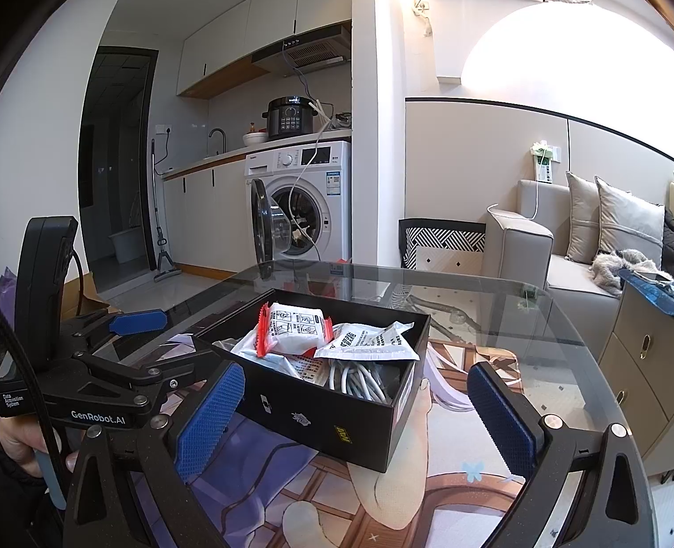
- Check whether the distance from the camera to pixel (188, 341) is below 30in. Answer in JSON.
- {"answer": true}
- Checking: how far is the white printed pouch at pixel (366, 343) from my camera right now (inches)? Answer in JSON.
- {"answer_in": 7.5}
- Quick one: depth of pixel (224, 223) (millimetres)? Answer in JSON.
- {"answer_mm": 1729}
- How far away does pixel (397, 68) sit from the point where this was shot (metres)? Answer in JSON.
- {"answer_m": 1.208}
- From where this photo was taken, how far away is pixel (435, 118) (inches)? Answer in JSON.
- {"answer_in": 54.4}
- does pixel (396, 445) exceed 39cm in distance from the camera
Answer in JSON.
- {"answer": false}
